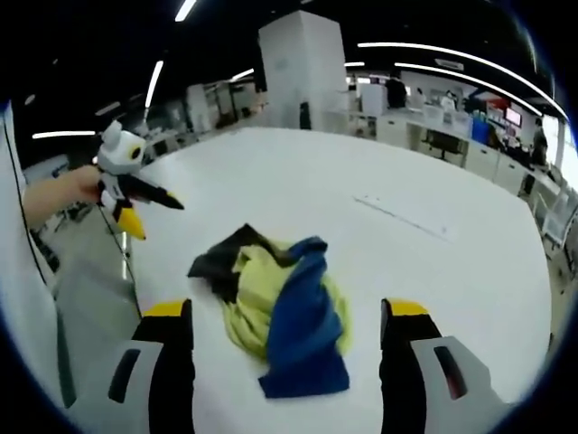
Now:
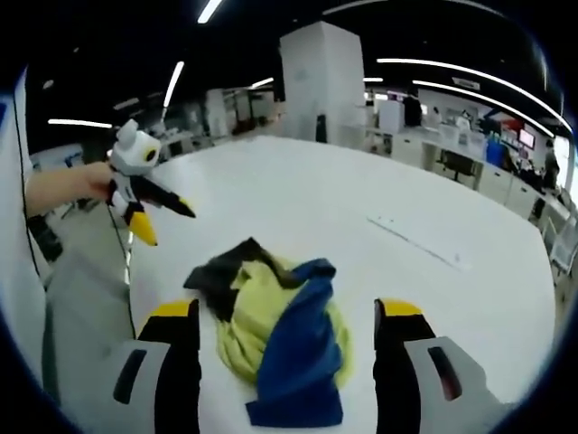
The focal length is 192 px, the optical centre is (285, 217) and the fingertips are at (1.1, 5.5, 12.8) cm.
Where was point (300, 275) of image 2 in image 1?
[295, 253]
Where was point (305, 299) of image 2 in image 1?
[302, 273]
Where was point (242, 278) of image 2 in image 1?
[242, 261]
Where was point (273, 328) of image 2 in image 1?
[275, 303]
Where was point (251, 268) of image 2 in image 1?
[250, 251]
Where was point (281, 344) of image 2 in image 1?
[284, 317]
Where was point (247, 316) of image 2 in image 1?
[251, 293]
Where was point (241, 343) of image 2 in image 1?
[249, 319]
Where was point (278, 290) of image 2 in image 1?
[277, 269]
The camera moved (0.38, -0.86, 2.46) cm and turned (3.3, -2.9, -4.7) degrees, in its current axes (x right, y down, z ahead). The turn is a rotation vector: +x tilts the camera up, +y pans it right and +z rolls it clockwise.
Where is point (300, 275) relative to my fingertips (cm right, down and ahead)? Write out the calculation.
In image 1: (295, 253)
Lens distortion: small
Corrected for the turn = (295, 253) rotated by (-3.3, 2.9, 4.7) degrees = (301, 266)
Parallax in y = 266 - 275 = -9 px, too small to triangulate
Depth by eye ≈ 28.8 cm
Right of the camera ≈ 2.3 cm
Down from the camera ≈ 9.1 cm
Offset = (right, down, depth) - fingertips = (2.3, 9.1, 28.8) - (1.1, 5.5, 12.8) = (1.2, 3.6, 16.0) cm
Between the fingers? no
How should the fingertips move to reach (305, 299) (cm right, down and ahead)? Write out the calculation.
In image 1: (302, 273)
Lens distortion: too large to triangulate
Depth by eye ≈ 21.0 cm
Right of the camera ≈ 2.4 cm
Down from the camera ≈ 9.7 cm
Offset = (right, down, depth) - fingertips = (2.4, 9.7, 21.0) - (1.1, 5.5, 12.8) = (1.3, 4.2, 8.2) cm
Between the fingers? no
